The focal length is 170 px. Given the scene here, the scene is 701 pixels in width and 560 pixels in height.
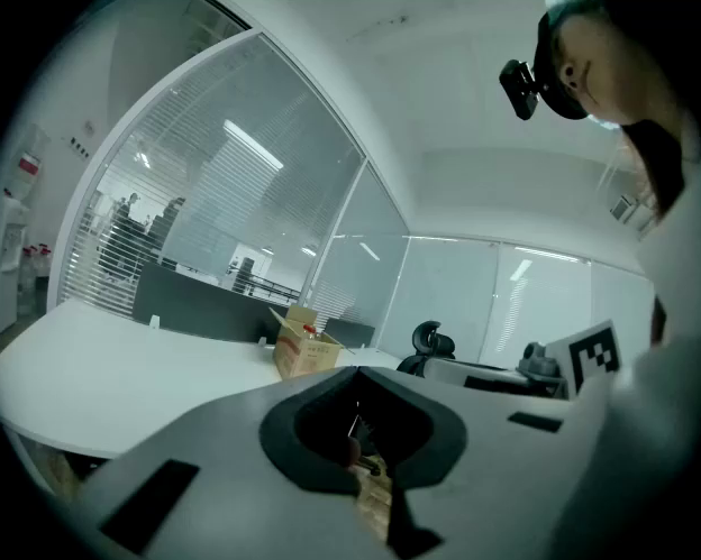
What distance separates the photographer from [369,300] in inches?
67.61

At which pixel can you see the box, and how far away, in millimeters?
(306, 346), 609 millimeters

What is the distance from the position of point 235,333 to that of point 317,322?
1.921 ft

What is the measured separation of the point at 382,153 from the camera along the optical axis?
4.760 feet

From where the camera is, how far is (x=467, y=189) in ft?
6.120

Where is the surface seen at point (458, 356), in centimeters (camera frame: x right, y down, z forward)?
(113.2, 80.1, 149.4)

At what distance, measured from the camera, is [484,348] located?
4.497ft

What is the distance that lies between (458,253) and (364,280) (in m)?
1.236

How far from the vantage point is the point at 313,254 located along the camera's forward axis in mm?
1126

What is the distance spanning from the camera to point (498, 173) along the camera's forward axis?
1.665 metres

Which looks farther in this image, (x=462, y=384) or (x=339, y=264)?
(x=339, y=264)

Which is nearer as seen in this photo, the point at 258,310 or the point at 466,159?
the point at 258,310

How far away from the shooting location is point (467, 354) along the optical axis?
145.1 centimetres

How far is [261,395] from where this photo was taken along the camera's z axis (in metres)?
0.062

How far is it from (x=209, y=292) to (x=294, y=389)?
81.9 cm

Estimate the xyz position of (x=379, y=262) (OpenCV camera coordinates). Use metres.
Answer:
(0.297, -0.188, 1.734)

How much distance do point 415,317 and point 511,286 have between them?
1143 millimetres

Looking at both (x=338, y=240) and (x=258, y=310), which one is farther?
(x=338, y=240)
